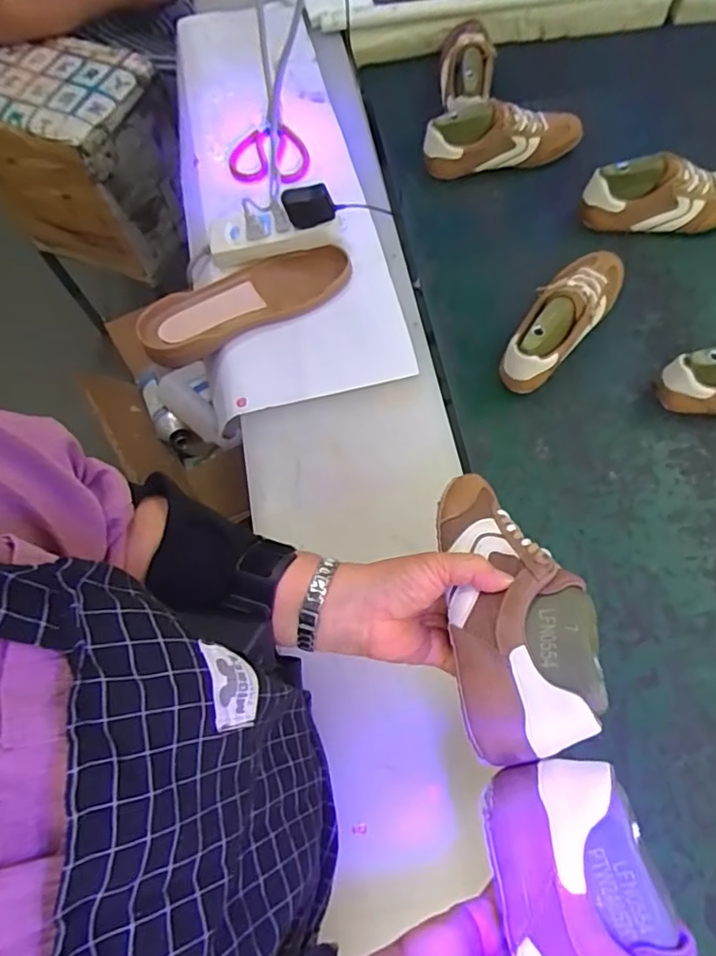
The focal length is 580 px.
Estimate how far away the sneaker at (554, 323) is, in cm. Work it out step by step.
Opposite edges: (617, 255), (502, 383)
Physical span parallel to the image plane ≈ 22.3 cm
Span in pixels = √((617 − 502)² + (383 − 255)²) = 172 px
Distance from the camera = focal length × physical span ÷ span in pixels = 580 × 22.3 ÷ 172 = 75.2 cm
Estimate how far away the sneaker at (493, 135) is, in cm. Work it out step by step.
Opposite edges: (422, 147), (581, 123)
Physical span parallel to the image plane ≈ 24.6 cm
Span in pixels = √((581 − 422)² + (147 − 123)²) = 161 px
Distance from the camera = focal length × physical span ÷ span in pixels = 580 × 24.6 ÷ 161 = 88.6 cm
